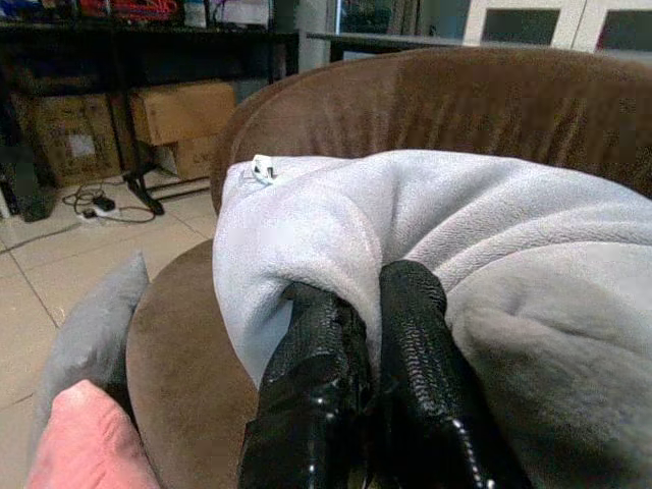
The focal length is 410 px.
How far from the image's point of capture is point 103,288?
64.4 centimetres

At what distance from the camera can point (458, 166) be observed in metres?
0.122

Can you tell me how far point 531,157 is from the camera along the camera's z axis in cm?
58.3

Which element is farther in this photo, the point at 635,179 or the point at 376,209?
the point at 635,179

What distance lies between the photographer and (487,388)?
6.0 centimetres

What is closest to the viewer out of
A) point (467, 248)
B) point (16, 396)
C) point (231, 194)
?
point (467, 248)

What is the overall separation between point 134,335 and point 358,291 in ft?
1.844

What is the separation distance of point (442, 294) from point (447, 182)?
54 mm

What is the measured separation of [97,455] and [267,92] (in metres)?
0.593

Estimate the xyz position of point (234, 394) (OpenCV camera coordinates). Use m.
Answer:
(-0.095, 0.161, 0.435)

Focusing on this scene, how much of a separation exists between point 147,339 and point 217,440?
0.194 metres

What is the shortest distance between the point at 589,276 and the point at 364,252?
0.040 metres

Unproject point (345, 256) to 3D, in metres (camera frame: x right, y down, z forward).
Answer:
(0.004, 0.003, 0.081)

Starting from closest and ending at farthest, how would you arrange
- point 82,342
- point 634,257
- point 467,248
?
1. point 634,257
2. point 467,248
3. point 82,342

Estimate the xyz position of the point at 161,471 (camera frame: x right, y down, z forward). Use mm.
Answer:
(-160, 224, 403)

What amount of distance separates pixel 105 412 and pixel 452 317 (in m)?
0.522

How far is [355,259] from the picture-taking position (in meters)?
0.081

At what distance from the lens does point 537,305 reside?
0.066 metres

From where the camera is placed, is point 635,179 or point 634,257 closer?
point 634,257

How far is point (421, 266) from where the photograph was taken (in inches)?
3.26

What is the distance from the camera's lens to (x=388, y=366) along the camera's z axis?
64mm

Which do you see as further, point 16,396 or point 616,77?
point 16,396

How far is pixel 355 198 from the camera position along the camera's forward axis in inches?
4.37
